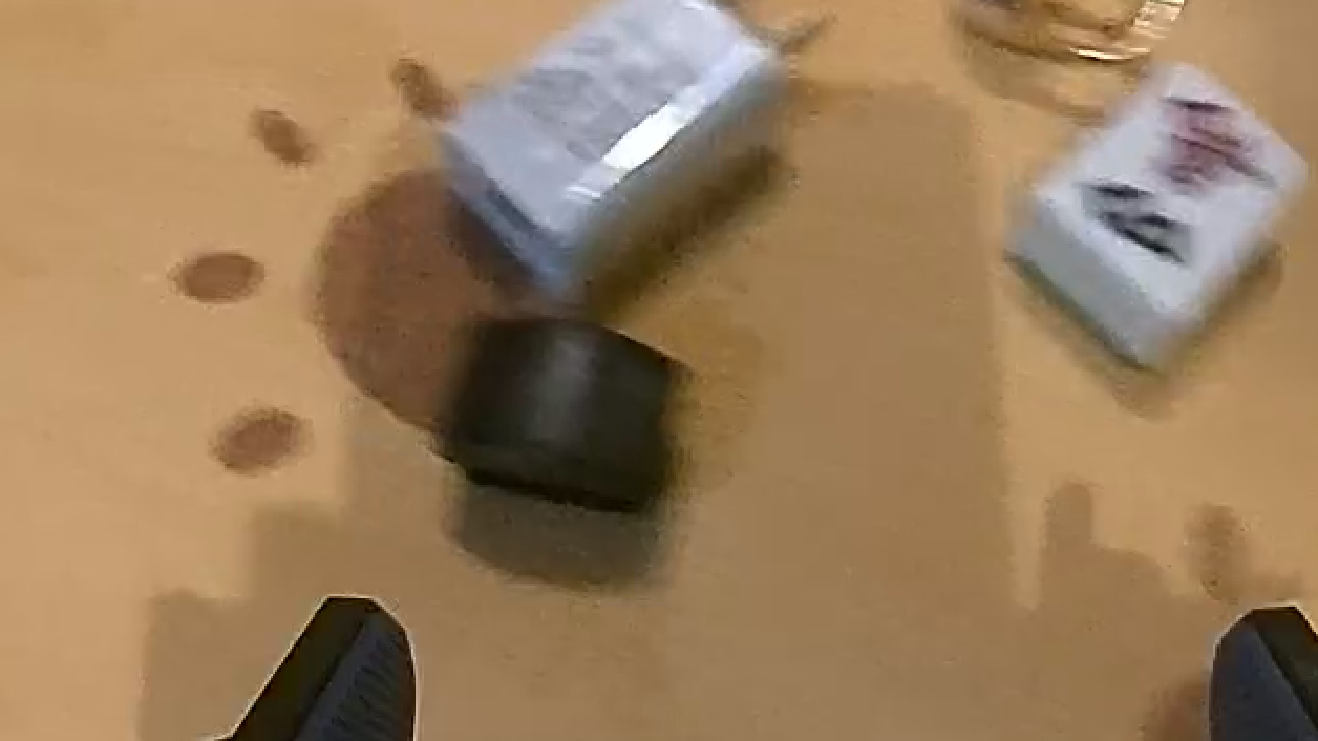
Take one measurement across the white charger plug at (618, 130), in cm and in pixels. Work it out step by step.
Physical size ~ 3.1 cm
Opposite edges: (544, 44), (684, 206)
Size in pixels = sqrt((684 - 544)**2 + (206 - 44)**2) = 214 px
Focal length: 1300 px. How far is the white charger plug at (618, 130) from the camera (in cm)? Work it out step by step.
Depth = focal length * physical size / size in pixels = 1300 * 3.1 / 214 = 18.8 cm
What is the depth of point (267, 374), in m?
0.177
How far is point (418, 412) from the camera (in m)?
0.177
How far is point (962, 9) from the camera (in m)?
0.217
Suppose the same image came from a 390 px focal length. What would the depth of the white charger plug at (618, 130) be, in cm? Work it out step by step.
Depth = focal length * physical size / size in pixels = 390 * 3.1 / 214 = 5.6 cm
